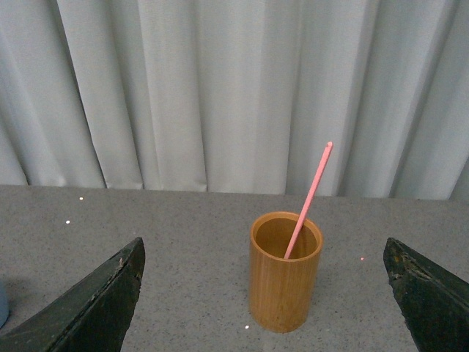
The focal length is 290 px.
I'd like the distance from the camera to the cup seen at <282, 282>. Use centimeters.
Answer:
31.3 centimeters
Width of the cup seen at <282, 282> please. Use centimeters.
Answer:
7.4 centimeters
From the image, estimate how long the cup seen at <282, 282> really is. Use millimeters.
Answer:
147 millimeters
